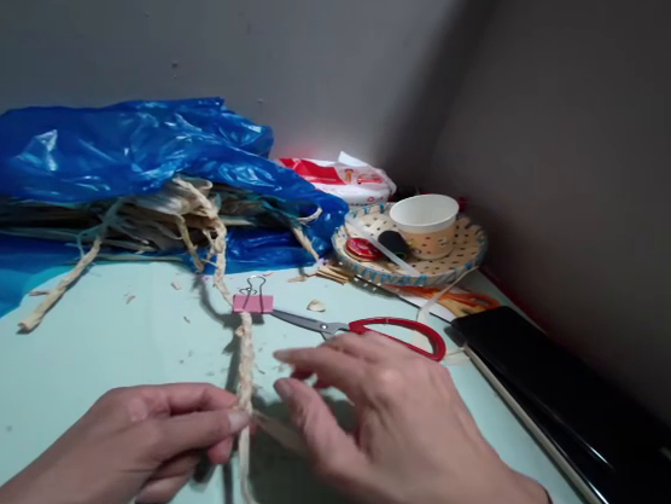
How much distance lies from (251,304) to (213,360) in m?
0.062

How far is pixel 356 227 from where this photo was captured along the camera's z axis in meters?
0.474

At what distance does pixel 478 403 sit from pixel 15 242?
45.9cm

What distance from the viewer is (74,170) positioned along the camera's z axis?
1.056 feet

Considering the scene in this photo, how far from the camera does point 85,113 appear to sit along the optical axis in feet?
1.269

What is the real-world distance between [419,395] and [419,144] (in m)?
0.485

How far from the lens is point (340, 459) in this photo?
6.18 inches

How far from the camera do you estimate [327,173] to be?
52.1 centimetres

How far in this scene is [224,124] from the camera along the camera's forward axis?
0.412 m

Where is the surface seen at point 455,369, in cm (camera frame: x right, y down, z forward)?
(9.8, 12.7, 30.9)

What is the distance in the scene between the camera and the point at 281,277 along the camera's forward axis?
15.37 inches

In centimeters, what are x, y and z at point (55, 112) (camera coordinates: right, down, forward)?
(-29.0, -19.3, 38.5)

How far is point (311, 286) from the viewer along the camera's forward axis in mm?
382

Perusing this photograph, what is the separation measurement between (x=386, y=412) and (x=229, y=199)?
0.315m

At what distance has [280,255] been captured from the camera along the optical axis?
1.348 feet

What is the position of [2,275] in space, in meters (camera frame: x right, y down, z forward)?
(-0.289, 0.027, 0.329)

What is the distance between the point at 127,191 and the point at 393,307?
0.899 feet

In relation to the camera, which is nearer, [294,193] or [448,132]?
[294,193]

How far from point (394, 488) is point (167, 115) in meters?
0.449
